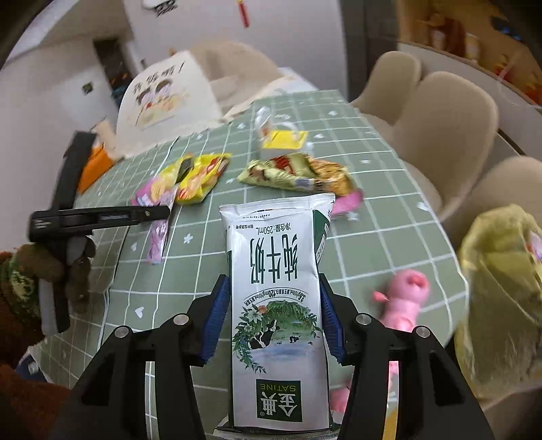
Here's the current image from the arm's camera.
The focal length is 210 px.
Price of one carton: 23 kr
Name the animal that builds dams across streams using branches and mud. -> The beaver
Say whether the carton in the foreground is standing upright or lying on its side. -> The carton is upright.
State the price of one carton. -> 23 kr
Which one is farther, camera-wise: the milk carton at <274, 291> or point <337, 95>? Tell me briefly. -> Point <337, 95>.
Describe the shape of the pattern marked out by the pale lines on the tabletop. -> A grid of squares
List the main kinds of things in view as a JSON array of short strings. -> ["carton", "table", "chairs", "snack packets", "pink toy", "gripper", "plastic bag"]
